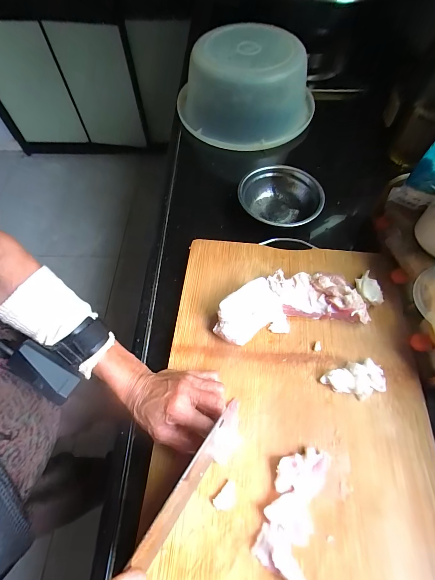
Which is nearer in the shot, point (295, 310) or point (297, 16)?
point (295, 310)

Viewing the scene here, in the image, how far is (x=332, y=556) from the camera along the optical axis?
28.4cm

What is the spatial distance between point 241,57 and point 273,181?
0.29m

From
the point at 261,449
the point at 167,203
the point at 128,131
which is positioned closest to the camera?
the point at 261,449

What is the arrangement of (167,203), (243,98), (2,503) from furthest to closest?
(243,98) → (167,203) → (2,503)

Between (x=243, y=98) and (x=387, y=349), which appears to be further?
(x=243, y=98)

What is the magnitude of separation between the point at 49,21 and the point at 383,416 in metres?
1.86

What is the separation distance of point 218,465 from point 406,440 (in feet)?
0.73

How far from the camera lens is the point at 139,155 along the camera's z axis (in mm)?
1686

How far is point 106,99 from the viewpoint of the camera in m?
1.48

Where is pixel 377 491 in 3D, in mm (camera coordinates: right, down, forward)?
(176, 222, 311)

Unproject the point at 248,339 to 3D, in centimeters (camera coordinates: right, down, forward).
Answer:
(4.2, 6.7, 38.3)

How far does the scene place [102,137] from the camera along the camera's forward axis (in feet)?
5.70

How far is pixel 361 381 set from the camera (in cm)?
35.6

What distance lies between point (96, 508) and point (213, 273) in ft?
2.19

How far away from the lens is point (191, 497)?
30.8 centimetres

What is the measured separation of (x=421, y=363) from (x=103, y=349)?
0.42 metres

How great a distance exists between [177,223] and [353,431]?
0.43 meters

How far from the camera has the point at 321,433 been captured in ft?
1.12

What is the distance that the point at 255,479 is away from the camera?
320 mm

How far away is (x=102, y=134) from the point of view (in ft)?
5.62

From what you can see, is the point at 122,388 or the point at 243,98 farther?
the point at 243,98

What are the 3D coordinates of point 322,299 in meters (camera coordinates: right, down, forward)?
(0.150, 0.014, 0.405)
